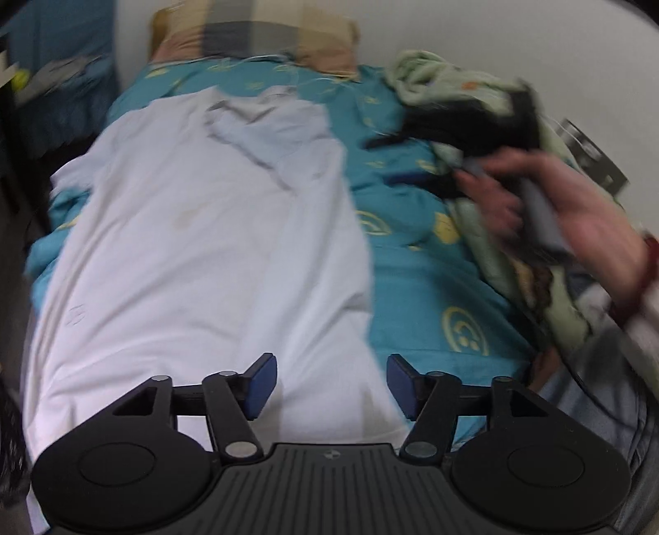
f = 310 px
**Question:** Taking depth into account, what's the distance between the teal bed cover at column 412, row 263 and the white shirt at column 197, row 246?
[A] 77.2 cm [B] 44.1 cm [C] 25.1 cm [D] 135.4 cm
**Answer:** C

**Question:** So how far away from us is point column 512, row 328 in this picture?
[A] 24.2 cm [B] 15.9 cm [C] 36.9 cm [D] 56.3 cm
**Answer:** C

**Question:** Which has more distance from the camera: the teal bed cover at column 412, row 263 or point column 190, row 210?
[A] the teal bed cover at column 412, row 263 [B] point column 190, row 210
**Answer:** A

**Question:** Please compare the checked pillow at column 255, row 37 and the white shirt at column 197, row 246 and say which is nearer to the camera.
[A] the checked pillow [B] the white shirt
**Answer:** B

